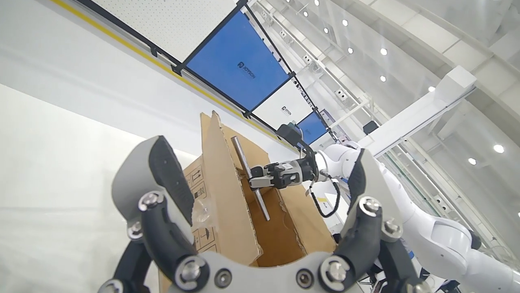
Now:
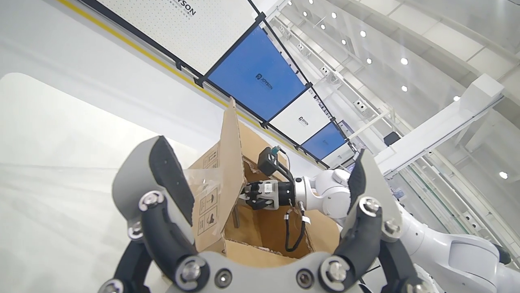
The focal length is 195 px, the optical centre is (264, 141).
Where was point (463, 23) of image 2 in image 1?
[441, 15]
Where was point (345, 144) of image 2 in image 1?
[327, 133]
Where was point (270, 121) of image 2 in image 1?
[253, 111]
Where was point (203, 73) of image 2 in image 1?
[181, 60]
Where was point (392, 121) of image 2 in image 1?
[371, 111]
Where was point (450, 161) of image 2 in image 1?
[423, 148]
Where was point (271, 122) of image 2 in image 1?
[254, 112]
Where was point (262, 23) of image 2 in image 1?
[243, 7]
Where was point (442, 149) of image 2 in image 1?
[416, 137]
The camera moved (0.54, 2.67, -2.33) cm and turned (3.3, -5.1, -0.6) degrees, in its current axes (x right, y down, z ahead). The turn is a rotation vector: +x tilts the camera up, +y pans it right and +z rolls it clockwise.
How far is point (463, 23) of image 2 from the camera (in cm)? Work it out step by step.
In image 1: (441, 15)
Lens distortion: too large to triangulate
Depth by eye ≈ 531.2 cm
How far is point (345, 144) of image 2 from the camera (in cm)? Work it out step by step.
In image 1: (327, 133)
Lens distortion: small
With the camera's turn undone = (327, 133) rotated by (-3.3, 5.1, 0.6) degrees = (347, 145)
Parallax in x = 347 − 345 = 2 px, too small to triangulate
Depth by eye ≈ 539.3 cm
